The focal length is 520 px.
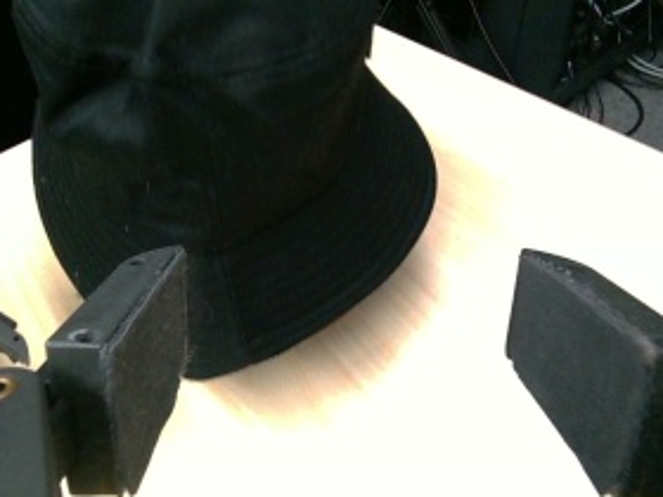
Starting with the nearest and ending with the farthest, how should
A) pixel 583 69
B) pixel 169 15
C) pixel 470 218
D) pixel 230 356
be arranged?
pixel 169 15
pixel 230 356
pixel 470 218
pixel 583 69

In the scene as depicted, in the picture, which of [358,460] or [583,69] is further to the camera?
[583,69]

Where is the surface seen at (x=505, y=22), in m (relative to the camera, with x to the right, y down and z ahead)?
(0.467, -0.610, 1.406)

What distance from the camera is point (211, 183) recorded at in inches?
8.16

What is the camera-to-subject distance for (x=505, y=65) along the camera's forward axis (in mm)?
1494

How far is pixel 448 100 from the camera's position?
0.494 m

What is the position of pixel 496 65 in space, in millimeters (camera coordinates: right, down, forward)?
(474, -533, 1514)

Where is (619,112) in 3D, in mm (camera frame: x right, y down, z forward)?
(825, -393, 1526)

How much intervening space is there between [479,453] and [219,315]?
0.530 feet

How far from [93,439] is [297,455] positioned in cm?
24.6

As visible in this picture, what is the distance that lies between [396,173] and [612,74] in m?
1.656

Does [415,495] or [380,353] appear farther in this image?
[380,353]

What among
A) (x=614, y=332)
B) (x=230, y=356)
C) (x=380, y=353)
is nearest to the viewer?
(x=614, y=332)

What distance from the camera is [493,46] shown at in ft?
4.861

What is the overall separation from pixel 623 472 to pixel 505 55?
62.27 inches

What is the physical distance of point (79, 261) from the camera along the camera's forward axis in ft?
0.929

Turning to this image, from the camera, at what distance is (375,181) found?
0.947 ft

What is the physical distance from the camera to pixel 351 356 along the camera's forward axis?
0.332 meters

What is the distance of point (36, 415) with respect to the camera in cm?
5.7

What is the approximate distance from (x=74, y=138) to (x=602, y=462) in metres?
0.217

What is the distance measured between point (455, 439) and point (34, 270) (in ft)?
1.120

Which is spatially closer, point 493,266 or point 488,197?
point 493,266

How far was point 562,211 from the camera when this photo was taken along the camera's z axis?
1.288 feet
